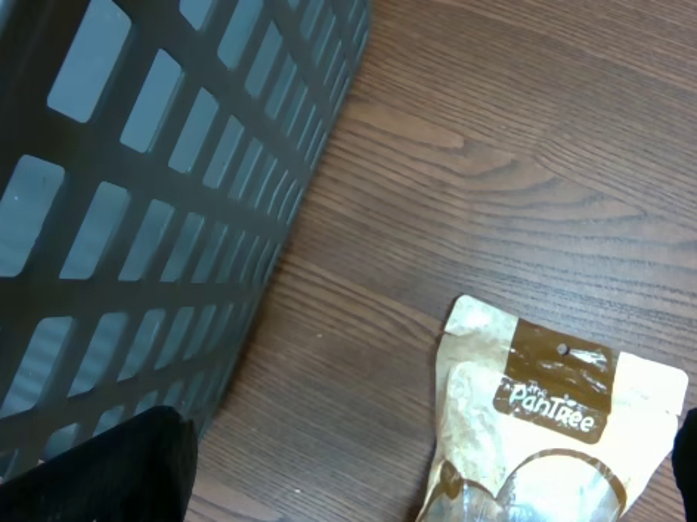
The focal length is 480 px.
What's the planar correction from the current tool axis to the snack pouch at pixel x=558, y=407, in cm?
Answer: It's 8.8 centimeters right and 13.9 centimeters down.
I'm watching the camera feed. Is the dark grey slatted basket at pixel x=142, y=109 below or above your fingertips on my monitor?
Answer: In the camera image, the dark grey slatted basket at pixel x=142, y=109 is above the fingertips.
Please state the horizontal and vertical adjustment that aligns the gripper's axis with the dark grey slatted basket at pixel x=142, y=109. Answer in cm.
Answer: Shift 7.1 centimeters left and 5.5 centimeters up.
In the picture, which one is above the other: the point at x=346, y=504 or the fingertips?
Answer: In the picture, the fingertips are above the point at x=346, y=504.
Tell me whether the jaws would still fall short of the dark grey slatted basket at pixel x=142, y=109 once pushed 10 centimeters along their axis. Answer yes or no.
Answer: No.
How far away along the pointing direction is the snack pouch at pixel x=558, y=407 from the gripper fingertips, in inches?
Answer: The snack pouch at pixel x=558, y=407 is 6.3 inches ahead.
